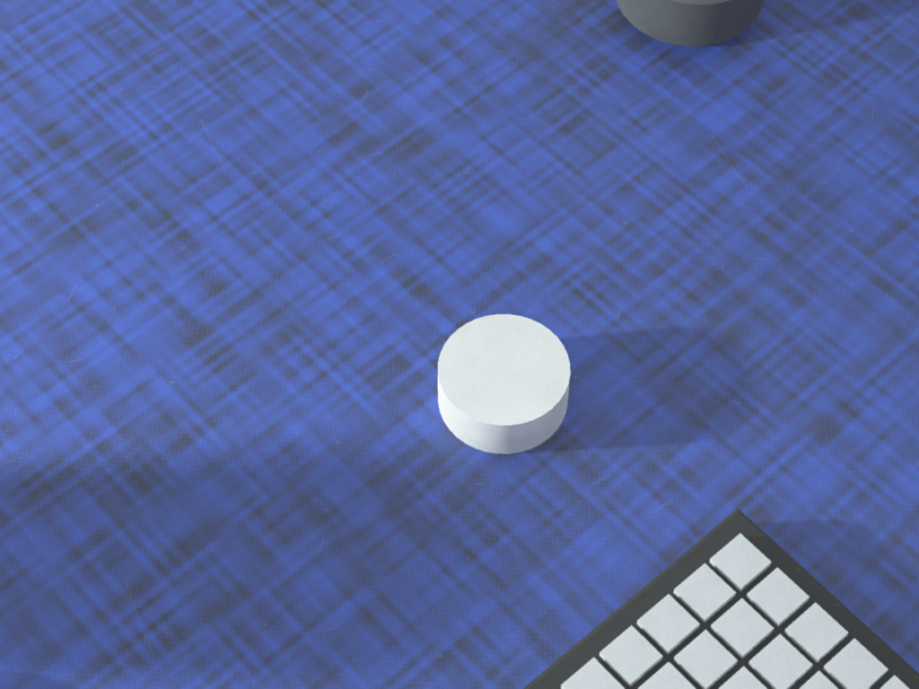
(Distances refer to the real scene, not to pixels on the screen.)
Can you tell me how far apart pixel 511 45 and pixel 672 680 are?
12.94 inches

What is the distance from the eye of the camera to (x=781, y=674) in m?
0.638

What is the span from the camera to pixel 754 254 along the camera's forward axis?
0.764 m

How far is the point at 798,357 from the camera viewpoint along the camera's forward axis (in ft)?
2.408

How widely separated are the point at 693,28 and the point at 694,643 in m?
0.306

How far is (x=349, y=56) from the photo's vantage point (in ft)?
2.717

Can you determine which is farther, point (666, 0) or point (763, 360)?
point (666, 0)

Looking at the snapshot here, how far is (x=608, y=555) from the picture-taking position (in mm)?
684

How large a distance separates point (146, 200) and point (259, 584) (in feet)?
0.642

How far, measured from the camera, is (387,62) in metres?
0.826

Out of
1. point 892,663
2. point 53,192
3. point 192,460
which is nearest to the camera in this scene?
point 892,663

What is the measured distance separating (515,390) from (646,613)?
0.104 m

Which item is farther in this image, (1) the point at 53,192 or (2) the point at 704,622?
(1) the point at 53,192

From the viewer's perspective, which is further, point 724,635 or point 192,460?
point 192,460

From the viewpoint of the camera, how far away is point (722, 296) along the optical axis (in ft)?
2.465

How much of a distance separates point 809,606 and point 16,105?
41.9 cm

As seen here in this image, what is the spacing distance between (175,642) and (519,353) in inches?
6.86

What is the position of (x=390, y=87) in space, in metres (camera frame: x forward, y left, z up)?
(0.817, 0.031, 0.118)

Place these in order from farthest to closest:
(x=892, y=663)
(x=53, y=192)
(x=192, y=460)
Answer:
(x=53, y=192), (x=192, y=460), (x=892, y=663)

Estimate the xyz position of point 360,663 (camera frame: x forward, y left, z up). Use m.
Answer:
(0.659, 0.037, -0.118)

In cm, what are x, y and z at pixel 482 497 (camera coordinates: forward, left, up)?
(69.8, -0.9, -6.0)

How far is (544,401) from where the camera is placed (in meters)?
0.696

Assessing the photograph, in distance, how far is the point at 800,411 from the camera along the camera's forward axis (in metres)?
0.720
